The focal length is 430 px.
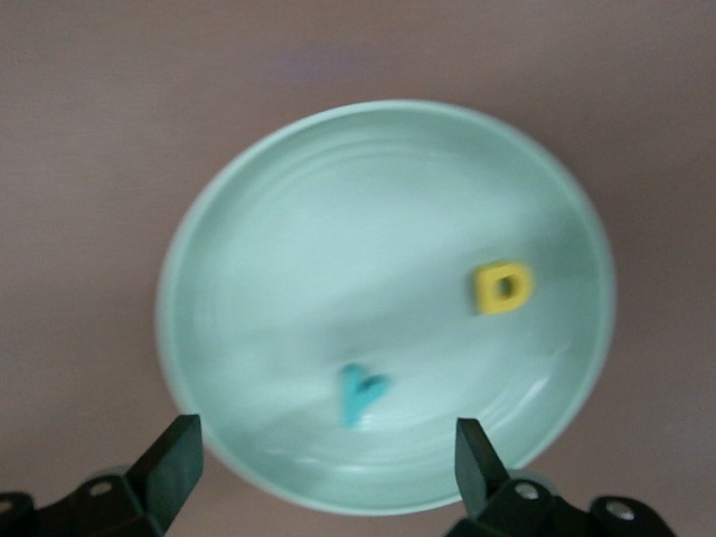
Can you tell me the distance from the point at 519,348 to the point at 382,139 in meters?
0.123

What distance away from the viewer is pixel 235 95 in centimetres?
18.2

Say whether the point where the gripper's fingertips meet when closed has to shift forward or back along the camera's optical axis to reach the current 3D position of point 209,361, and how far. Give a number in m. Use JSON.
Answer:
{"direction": "forward", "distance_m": 0.038}

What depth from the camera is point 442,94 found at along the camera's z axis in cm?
18.6

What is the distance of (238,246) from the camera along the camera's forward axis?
0.631ft

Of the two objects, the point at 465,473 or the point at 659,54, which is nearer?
the point at 465,473

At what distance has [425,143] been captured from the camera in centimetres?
18.1

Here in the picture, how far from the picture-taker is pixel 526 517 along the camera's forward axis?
0.313 feet

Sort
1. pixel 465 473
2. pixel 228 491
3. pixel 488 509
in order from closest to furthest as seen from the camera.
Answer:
pixel 488 509
pixel 465 473
pixel 228 491

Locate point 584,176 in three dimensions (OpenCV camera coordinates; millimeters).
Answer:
(104, -44, 199)

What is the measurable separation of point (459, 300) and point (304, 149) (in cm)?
10.1

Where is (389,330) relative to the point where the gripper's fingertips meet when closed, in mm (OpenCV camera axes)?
(25, -30, 49)

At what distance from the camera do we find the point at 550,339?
0.210 meters

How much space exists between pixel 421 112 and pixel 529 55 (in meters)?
0.060

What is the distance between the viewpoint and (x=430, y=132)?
175mm

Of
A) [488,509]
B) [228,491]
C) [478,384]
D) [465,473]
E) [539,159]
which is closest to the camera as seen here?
[488,509]

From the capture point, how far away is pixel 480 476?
116 mm

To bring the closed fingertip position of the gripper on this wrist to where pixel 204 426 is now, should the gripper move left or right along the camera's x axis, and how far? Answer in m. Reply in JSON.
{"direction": "left", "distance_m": 0.061}

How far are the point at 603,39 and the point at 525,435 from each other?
7.33 inches

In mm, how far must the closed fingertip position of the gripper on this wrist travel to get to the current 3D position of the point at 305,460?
74

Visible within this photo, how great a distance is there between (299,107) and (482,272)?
111mm

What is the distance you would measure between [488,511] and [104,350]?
196 mm

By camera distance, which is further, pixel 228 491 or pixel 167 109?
pixel 228 491

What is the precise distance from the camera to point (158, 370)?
0.718 feet

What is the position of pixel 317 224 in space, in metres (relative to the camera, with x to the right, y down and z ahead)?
(-0.020, -0.021, 0.195)

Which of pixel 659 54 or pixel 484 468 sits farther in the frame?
pixel 659 54

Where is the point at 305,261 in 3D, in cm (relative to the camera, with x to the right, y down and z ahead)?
(-2.5, -0.4, 20.0)
